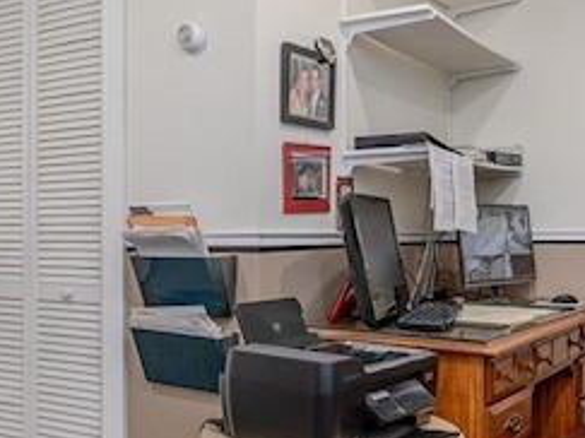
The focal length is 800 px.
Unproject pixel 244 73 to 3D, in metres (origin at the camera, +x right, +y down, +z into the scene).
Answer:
(-0.15, -0.45, 2.51)

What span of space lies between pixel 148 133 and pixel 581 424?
196 cm

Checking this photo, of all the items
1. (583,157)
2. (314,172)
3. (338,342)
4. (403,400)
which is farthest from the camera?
(583,157)

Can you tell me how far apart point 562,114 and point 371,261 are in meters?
1.40

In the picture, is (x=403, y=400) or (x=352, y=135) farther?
(x=352, y=135)

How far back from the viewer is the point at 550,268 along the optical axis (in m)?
3.45

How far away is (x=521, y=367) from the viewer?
7.83 feet

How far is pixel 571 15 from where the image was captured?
3453 mm

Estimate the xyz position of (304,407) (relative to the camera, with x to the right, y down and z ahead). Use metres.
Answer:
(0.03, 0.41, 1.73)

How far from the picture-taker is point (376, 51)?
318 centimetres

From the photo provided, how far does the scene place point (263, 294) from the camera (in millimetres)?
2531

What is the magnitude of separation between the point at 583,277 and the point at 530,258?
237 mm

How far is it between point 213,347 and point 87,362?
0.65 meters

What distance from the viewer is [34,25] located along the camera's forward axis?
9.99 ft

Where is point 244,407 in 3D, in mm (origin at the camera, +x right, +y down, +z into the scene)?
(-111, 441, 1848)

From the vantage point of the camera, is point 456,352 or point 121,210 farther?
point 121,210

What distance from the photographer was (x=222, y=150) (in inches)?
100

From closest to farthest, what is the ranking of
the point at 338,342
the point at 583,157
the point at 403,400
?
the point at 403,400 → the point at 338,342 → the point at 583,157

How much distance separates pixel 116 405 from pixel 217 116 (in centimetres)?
106

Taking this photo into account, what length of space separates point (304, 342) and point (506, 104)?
193 centimetres

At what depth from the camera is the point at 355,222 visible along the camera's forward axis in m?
2.52

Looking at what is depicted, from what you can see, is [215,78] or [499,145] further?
[499,145]

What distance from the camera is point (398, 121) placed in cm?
331
